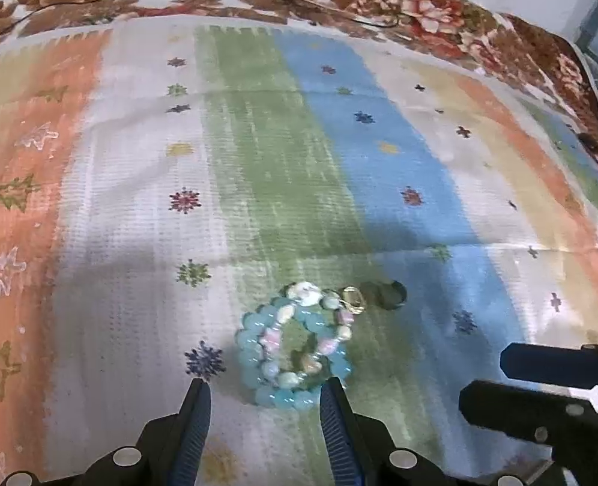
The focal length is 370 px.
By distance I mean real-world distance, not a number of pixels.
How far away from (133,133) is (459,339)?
307 millimetres

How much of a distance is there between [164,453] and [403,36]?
778 mm

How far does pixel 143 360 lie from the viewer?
0.590ft

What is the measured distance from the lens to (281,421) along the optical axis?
181mm

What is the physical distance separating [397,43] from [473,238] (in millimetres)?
465

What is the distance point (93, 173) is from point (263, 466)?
236mm

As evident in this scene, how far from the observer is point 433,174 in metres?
0.349

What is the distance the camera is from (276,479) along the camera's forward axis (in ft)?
0.526

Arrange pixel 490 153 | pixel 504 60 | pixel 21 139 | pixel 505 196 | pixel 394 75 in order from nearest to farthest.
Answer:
1. pixel 21 139
2. pixel 505 196
3. pixel 490 153
4. pixel 394 75
5. pixel 504 60

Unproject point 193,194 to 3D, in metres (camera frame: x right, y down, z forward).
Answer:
(-0.075, -0.036, 0.258)

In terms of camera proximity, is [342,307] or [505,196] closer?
[342,307]

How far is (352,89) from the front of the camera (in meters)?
0.421

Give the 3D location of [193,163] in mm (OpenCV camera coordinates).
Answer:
(-81, -64, 278)

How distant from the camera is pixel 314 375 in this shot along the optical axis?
202mm

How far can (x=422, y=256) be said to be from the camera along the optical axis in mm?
280

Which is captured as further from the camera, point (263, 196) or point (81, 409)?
point (263, 196)

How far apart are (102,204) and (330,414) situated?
214mm

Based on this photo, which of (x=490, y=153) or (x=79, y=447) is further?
(x=490, y=153)

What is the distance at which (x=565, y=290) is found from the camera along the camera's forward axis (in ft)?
1.048

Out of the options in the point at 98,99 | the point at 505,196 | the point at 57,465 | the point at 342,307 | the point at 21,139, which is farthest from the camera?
the point at 505,196

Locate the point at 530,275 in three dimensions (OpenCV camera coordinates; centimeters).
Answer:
(22.7, 2.2, 31.0)

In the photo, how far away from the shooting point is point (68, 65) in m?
0.339

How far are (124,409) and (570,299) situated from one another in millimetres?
412
